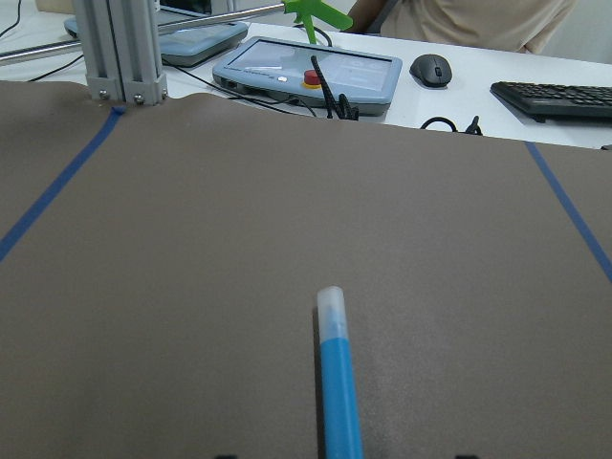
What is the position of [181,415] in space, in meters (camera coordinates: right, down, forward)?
(-0.058, 0.086, 0.203)

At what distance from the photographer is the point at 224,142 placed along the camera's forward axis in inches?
15.22

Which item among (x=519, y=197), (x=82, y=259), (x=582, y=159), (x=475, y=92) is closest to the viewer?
(x=82, y=259)

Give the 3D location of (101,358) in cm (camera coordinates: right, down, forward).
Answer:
(-10.3, 6.6, 22.2)

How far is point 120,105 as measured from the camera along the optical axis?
413 mm

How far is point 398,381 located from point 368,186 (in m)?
0.170

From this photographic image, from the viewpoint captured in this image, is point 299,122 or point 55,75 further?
point 55,75

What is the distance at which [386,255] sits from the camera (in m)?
0.296

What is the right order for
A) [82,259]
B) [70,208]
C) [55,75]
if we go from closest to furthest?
[82,259] → [70,208] → [55,75]

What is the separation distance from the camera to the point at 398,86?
0.738 m

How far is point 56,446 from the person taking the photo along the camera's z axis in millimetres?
189

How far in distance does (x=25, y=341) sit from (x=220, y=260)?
0.111 meters

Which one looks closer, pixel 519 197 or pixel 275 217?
pixel 275 217

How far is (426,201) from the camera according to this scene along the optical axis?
0.347 metres

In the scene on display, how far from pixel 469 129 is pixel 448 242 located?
0.271 m

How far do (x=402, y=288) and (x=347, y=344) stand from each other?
62 millimetres

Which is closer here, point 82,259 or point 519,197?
point 82,259

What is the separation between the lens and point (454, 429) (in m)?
0.209

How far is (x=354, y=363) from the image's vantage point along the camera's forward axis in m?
0.231

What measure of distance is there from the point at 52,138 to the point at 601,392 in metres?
0.425

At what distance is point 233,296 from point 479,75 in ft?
2.381

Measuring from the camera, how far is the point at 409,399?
0.219 m

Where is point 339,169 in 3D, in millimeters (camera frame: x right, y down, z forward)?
(28, -49, 370)
